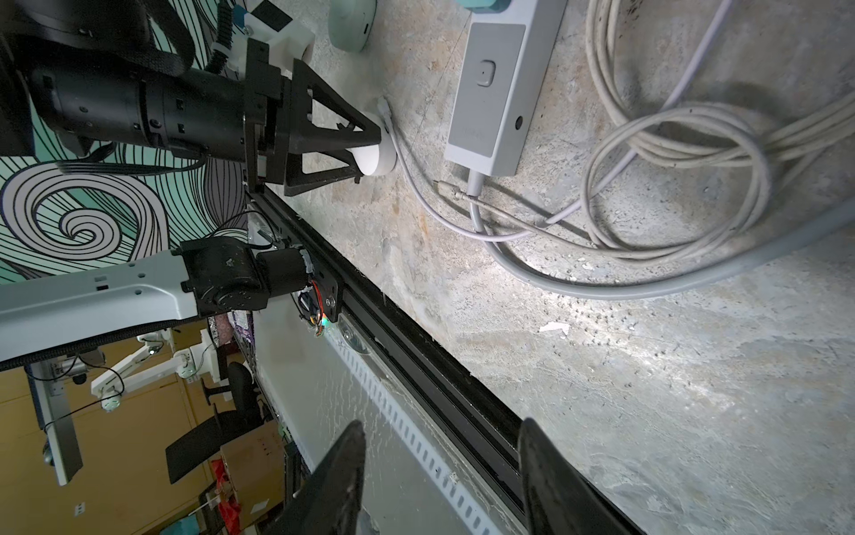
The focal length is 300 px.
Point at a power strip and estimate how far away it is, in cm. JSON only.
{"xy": [512, 38], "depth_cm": 16.7}
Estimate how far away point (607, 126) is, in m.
0.17
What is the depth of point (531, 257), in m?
0.21
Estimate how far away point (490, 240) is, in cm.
21.6
